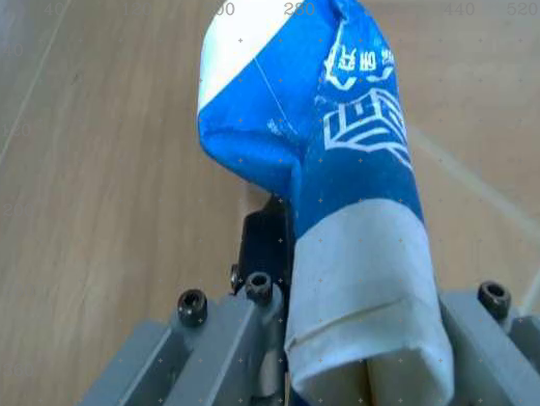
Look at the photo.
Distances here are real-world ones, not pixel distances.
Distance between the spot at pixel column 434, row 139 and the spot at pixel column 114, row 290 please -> 168 millimetres
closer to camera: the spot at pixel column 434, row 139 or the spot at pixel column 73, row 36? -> the spot at pixel column 434, row 139
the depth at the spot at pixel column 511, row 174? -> 159 millimetres
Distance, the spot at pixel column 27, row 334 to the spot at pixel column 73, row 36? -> 156 millimetres
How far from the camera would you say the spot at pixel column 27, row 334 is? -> 150 millimetres
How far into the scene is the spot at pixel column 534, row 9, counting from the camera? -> 204 millimetres
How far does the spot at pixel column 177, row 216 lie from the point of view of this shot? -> 167 millimetres
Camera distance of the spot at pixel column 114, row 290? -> 154 millimetres
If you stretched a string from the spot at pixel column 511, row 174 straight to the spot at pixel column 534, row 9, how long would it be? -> 105 millimetres
